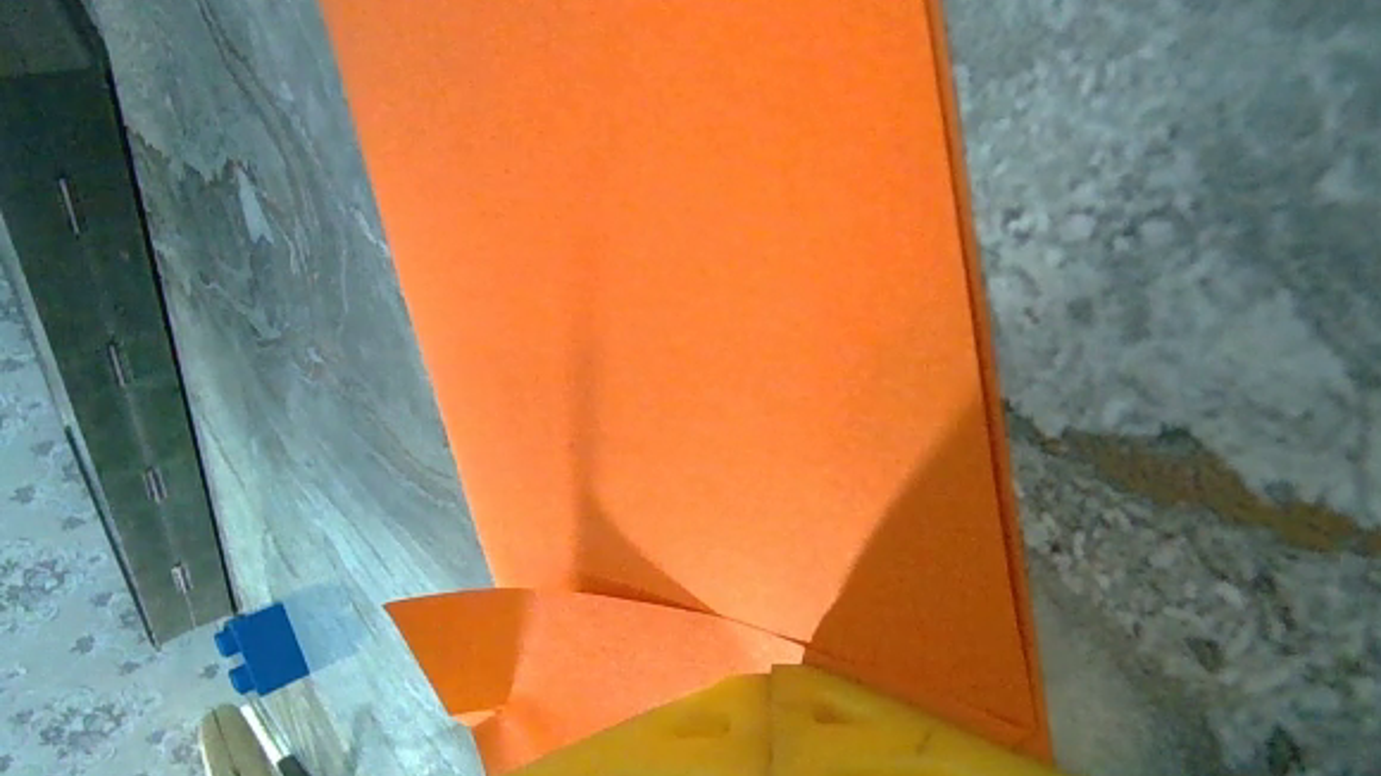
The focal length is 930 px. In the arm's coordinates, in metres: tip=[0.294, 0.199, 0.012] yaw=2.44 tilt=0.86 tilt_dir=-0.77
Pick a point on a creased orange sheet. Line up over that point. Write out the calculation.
Creased orange sheet: at (636, 29)
Spot straight below the gripper: (791, 707)
Offset right in the image ≈ -0.016 m
Offset up in the image ≈ 0.065 m
Image right, in the arm's axes = (cos(yaw), sin(yaw)) = (cos(2.44), sin(2.44)) = (-0.764, 0.645)
Image up, in the arm's axes = (-sin(yaw), cos(yaw)) = (-0.645, -0.764)
Move = offset right × image right + offset up × image up = -0.016 × (-0.764, 0.645) + 0.065 × (-0.645, -0.764) = (-0.030, -0.060) m
New position = tip + move = (0.294, 0.199) + (-0.030, -0.060) = (0.264, 0.139) m
Length of the move = √((-0.030)² + (-0.060)²) = 0.067 m
Lined up already (within 0.02 m)? 0.067 ≥ 0.02, so no
